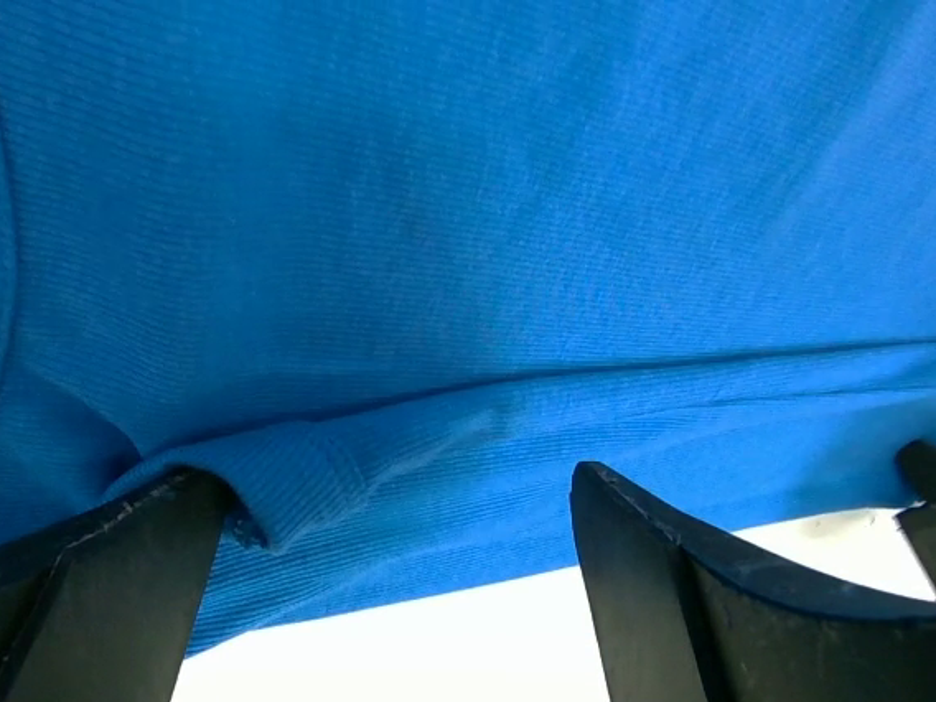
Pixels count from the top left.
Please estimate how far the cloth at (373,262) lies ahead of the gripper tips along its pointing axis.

2.5 cm.

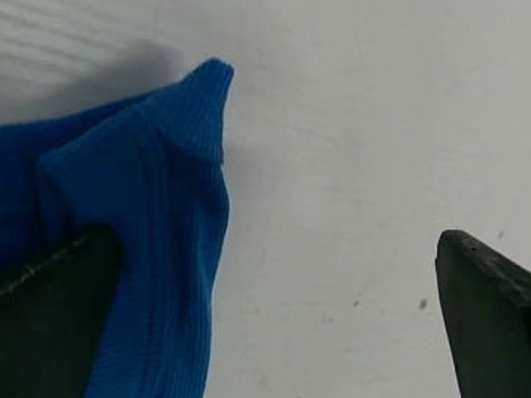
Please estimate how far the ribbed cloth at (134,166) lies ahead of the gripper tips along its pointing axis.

0.9 cm.

